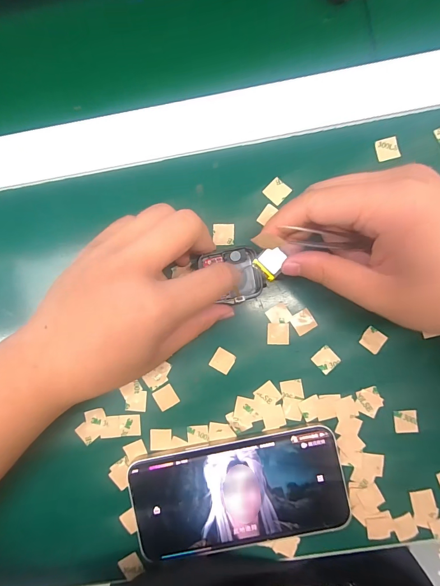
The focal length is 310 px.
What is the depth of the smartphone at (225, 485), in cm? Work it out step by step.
Edges: (133, 512), (342, 472)
Real size across the line of sight ≈ 14.8 cm
Size in the image = √((342 - 133)² + (512 - 472)²) = 213 px
Depth = focal length · real size / size in the image = 310 · 14.8 / 213 = 21.5 cm
